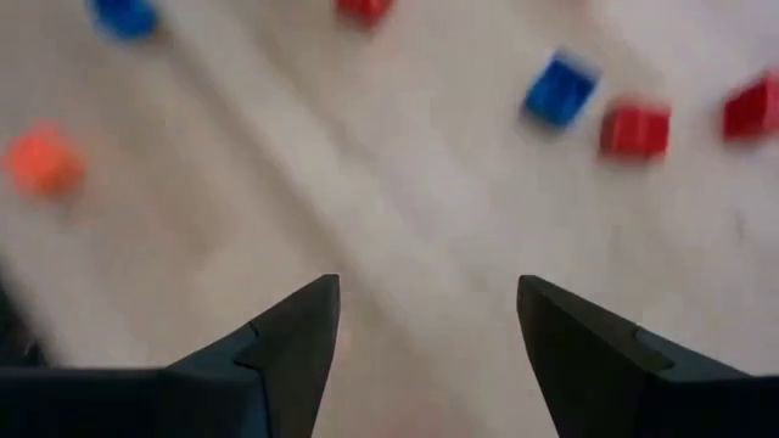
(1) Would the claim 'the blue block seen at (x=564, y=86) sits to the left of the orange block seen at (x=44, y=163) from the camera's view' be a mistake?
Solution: Yes.
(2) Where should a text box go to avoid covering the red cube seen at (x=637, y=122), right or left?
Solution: Left.
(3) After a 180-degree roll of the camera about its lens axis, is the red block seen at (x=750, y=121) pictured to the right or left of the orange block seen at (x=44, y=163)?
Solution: Left.
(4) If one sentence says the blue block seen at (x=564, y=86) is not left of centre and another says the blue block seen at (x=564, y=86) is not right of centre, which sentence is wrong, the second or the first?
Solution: The second.
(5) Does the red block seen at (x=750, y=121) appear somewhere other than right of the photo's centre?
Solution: No.
